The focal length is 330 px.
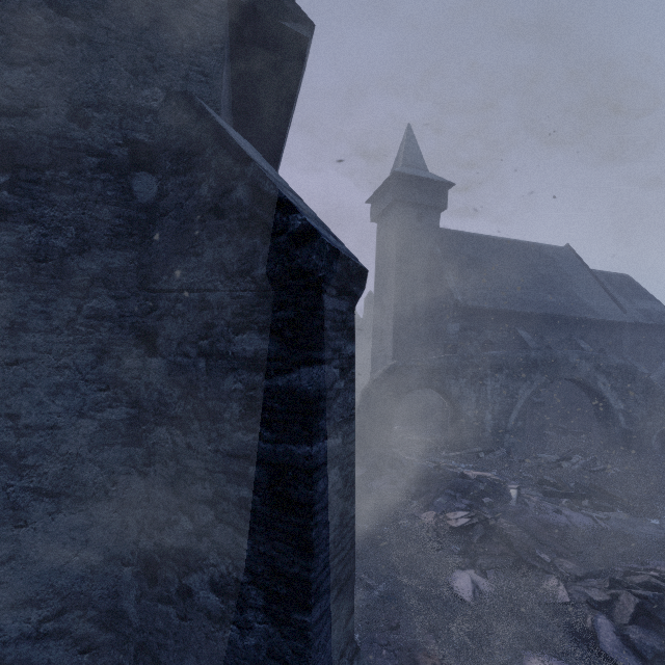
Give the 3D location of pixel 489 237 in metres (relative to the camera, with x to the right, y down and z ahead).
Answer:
(11.51, -6.95, 24.31)

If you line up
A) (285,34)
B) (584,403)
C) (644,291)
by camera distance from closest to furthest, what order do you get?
(285,34)
(584,403)
(644,291)

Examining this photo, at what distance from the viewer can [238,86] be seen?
3617 millimetres

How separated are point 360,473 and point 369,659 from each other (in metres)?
6.89

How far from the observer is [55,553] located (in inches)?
88.8

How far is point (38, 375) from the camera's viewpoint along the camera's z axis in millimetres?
2268

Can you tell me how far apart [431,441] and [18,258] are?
51.5 feet

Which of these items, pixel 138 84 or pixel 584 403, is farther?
pixel 584 403

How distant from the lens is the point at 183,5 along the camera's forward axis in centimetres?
259

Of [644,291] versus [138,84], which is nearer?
[138,84]

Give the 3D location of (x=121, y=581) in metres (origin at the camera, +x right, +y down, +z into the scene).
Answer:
(-1.48, 1.74, 2.33)

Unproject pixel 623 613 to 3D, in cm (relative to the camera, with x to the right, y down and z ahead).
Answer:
(452, 436, 515)

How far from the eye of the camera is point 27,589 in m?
2.21

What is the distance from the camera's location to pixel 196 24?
8.56 ft

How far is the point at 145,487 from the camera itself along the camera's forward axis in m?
2.32

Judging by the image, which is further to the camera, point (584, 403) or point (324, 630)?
point (584, 403)

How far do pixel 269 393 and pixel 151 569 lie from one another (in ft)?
5.02

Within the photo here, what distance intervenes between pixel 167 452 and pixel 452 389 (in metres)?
13.3

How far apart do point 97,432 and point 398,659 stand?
4801mm

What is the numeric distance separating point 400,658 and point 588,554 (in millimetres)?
5532

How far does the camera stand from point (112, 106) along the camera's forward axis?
2441 millimetres

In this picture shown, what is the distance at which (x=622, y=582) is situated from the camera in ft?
18.5

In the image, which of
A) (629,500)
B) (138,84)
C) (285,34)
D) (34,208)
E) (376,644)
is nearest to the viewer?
(34,208)
